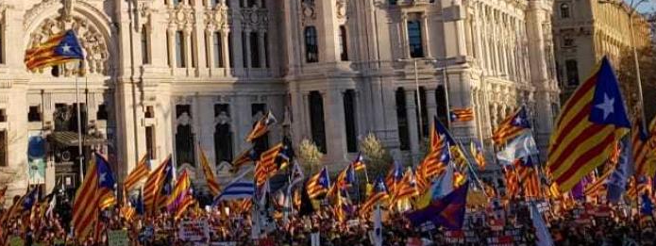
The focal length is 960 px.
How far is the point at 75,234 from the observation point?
26.5 meters

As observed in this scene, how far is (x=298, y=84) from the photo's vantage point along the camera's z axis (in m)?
66.1

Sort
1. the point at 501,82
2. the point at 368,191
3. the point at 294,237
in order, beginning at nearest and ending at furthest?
the point at 294,237, the point at 368,191, the point at 501,82

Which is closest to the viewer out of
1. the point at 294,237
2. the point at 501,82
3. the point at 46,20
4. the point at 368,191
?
the point at 294,237

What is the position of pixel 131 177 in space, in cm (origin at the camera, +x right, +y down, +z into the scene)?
(-815, 228, 3921)

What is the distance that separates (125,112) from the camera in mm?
60866

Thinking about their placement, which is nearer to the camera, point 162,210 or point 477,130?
point 162,210

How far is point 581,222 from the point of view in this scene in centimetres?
3258

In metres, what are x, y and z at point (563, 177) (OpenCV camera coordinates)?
(4.28, 1.01, 18.64)

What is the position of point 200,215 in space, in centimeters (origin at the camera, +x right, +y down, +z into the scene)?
(-577, 418, 4304)

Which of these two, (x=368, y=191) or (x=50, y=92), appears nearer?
(x=368, y=191)

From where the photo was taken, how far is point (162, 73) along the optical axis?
62.9m

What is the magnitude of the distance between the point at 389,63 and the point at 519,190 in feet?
94.9

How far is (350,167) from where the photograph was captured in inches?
1979

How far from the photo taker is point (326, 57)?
66.1 m

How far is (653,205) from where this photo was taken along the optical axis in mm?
38137

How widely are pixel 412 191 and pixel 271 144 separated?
3043 cm

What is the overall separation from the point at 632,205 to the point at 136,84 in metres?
33.0

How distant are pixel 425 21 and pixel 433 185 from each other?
44.0 metres

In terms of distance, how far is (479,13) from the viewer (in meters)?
74.1

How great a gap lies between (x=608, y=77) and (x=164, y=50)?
4778 cm

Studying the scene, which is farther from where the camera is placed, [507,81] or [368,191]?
[507,81]

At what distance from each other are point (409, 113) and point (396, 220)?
31.9 metres
